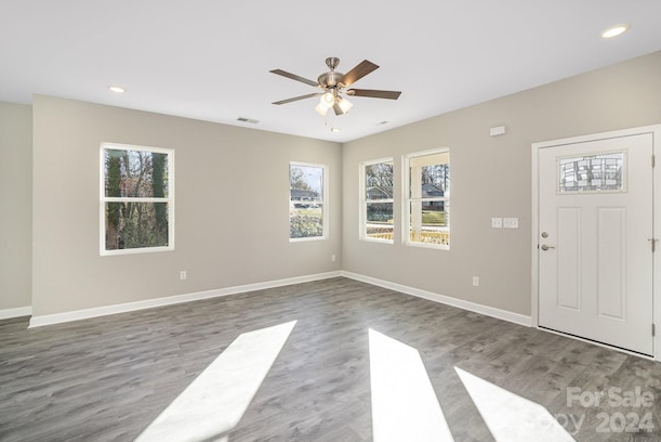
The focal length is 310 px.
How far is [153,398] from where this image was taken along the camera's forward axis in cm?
231

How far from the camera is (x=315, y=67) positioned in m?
2.99

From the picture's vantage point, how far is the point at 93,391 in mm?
2398

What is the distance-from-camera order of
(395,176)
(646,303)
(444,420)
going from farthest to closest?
(395,176), (646,303), (444,420)

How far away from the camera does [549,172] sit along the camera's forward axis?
347 cm

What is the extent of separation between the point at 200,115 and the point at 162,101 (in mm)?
641

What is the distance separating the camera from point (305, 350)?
309 centimetres

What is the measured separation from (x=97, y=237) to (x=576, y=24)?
5.49 m

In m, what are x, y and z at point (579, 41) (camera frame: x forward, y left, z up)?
(2.58, -2.08, 1.49)

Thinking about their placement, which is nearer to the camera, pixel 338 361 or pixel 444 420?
pixel 444 420

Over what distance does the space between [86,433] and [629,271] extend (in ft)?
14.9

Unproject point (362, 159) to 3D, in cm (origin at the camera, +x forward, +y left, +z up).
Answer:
(599, -63, 118)

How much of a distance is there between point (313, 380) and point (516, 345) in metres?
2.11

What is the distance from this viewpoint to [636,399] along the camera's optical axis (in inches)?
87.9

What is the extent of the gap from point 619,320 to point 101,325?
5.61m

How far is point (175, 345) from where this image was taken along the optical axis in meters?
3.22

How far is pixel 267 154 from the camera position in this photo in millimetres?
5496

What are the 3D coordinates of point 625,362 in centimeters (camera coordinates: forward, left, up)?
(277, -264, -126)

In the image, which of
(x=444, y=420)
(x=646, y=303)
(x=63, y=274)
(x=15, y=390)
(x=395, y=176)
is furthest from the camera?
(x=395, y=176)

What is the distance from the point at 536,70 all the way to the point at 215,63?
3.17 metres

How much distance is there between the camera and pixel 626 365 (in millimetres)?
2717

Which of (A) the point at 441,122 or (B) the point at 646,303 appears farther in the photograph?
(A) the point at 441,122

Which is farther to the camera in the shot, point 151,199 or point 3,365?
point 151,199
